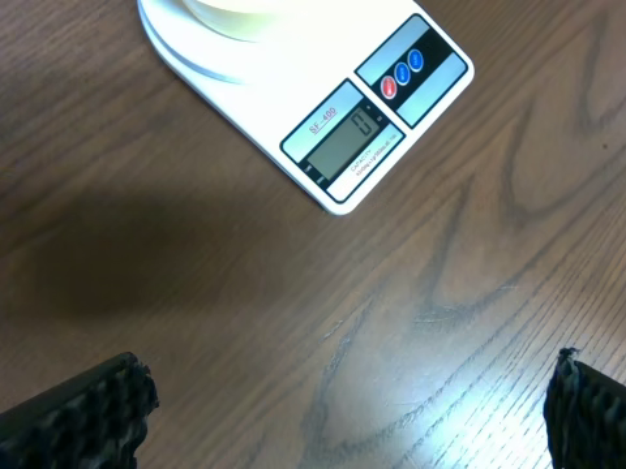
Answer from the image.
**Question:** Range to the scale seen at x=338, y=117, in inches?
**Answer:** About 10.9 in from the camera.

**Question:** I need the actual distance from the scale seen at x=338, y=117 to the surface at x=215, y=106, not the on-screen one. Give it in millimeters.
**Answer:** About 79 mm.

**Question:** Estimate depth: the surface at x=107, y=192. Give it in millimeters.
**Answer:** 284 mm.

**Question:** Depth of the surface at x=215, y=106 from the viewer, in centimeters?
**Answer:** It's 27.7 cm away.

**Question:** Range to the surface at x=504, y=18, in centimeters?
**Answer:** The depth is 31.9 cm.

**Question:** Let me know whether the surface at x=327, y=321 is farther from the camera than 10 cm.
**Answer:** Yes

